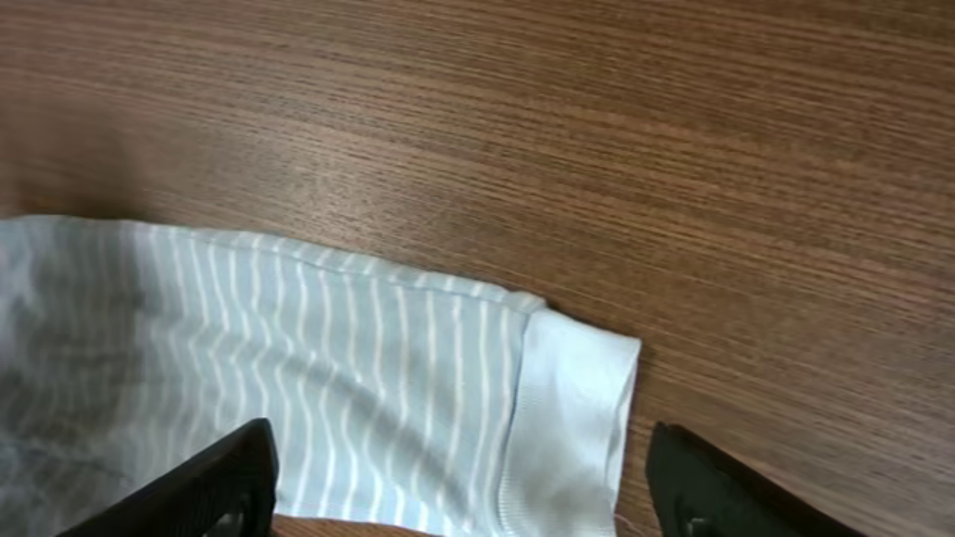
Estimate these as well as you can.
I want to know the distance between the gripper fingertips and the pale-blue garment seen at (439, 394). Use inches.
3.0
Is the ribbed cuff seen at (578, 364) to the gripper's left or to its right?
right
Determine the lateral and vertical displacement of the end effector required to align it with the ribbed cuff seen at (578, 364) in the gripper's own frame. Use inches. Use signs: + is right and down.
[1.3, 0.9]
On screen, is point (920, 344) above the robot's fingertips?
yes
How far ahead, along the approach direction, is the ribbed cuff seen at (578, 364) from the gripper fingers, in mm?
57
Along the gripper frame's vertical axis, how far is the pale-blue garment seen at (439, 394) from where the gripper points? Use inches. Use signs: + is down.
1.6
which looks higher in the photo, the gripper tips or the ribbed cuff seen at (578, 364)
the ribbed cuff seen at (578, 364)
